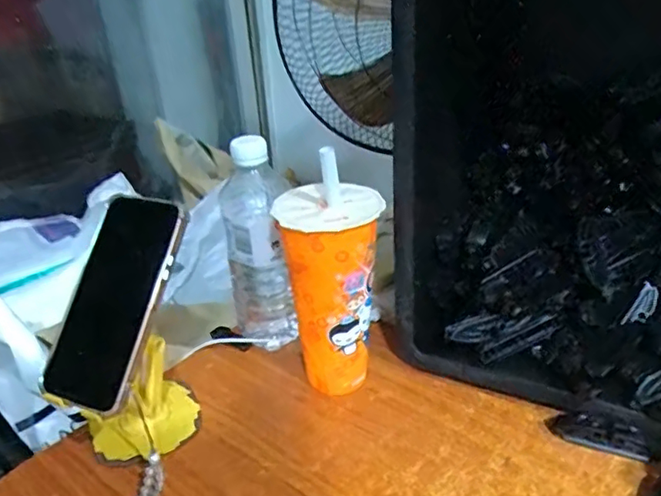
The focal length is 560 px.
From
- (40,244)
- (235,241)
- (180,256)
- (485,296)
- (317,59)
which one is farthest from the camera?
(180,256)

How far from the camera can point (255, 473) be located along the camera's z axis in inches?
17.07

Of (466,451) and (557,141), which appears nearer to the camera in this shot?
(466,451)

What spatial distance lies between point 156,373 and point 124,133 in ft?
3.505

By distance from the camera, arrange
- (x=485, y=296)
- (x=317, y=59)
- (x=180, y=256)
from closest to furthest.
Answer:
(x=485, y=296), (x=317, y=59), (x=180, y=256)

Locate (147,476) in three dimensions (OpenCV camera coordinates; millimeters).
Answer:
(-139, 174, 425)

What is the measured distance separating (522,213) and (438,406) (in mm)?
199

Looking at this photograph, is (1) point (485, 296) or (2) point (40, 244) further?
(2) point (40, 244)

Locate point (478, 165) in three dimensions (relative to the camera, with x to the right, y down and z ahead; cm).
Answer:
(15.0, -8.3, 56.3)

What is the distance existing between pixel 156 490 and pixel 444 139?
0.392m

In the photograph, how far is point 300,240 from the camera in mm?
431

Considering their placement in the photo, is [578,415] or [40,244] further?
[40,244]

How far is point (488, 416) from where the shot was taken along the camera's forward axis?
0.479 meters

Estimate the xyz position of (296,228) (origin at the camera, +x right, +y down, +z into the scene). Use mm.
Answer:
(-25, -15, 424)

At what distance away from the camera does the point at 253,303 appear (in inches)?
22.25

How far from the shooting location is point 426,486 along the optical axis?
1.371 ft

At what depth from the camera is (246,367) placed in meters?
0.547

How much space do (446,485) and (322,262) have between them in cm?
19.2

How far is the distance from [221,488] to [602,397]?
30.4cm

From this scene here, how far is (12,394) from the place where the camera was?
0.766m

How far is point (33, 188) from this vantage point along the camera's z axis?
123.2 centimetres

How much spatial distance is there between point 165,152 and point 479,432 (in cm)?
101.6

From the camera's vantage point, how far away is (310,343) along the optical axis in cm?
47.6
